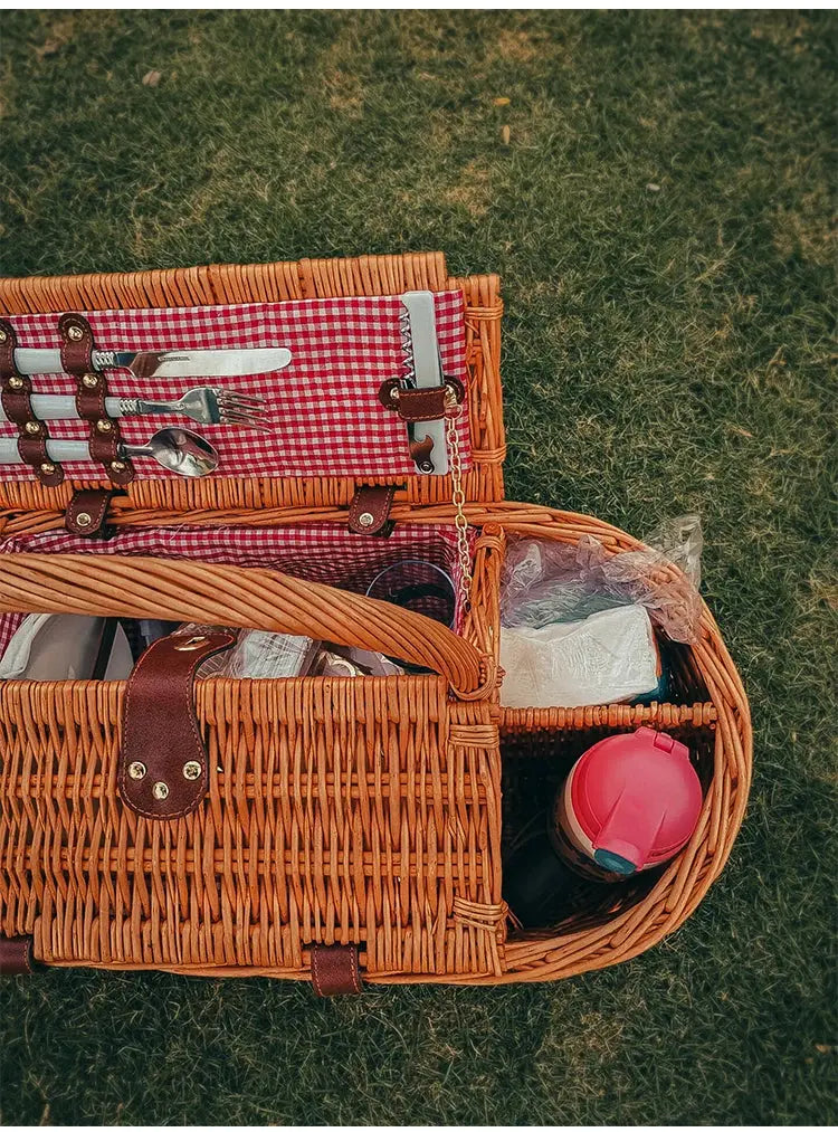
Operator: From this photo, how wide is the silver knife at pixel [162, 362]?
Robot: The real width of the silver knife at pixel [162, 362] is roughly 1.7 cm.
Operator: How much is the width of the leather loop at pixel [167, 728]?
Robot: The real width of the leather loop at pixel [167, 728] is roughly 4.9 cm.
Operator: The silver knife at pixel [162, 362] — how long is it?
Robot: From one end to the other, the silver knife at pixel [162, 362] is roughly 18.7 cm.
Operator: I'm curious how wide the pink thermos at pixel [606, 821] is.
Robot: The pink thermos at pixel [606, 821] is roughly 7.8 cm across.
